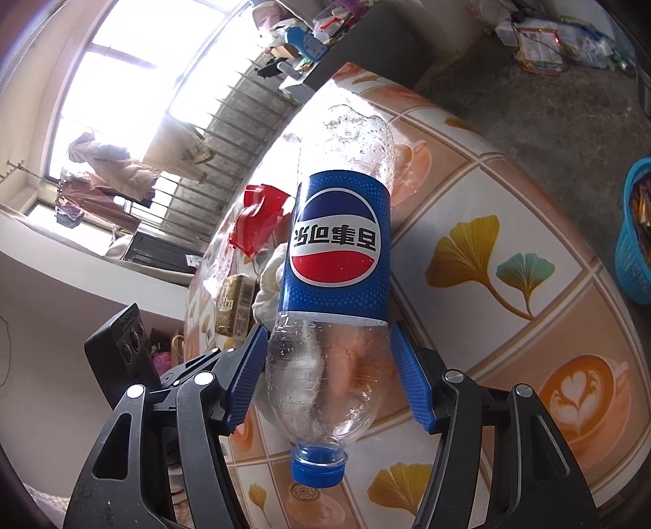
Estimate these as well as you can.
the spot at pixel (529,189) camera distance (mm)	113
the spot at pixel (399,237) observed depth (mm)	164
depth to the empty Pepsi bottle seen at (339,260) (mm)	124
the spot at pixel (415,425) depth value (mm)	116
